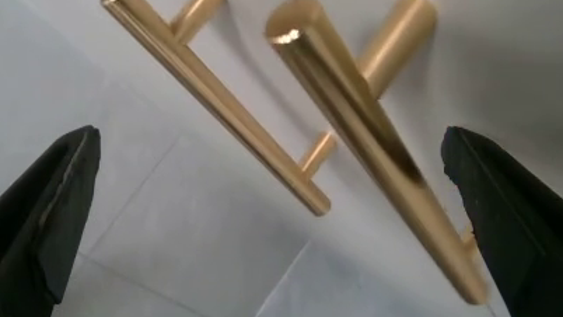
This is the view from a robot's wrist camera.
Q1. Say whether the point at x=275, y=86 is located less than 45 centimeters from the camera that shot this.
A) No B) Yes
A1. B

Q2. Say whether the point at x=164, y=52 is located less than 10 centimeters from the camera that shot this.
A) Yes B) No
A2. B

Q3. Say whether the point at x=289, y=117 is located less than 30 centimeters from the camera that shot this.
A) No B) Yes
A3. B

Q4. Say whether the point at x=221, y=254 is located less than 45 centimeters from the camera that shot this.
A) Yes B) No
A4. B

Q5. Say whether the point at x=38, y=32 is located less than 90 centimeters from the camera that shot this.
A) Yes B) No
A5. A

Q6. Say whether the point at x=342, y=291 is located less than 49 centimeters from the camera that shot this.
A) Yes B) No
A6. B

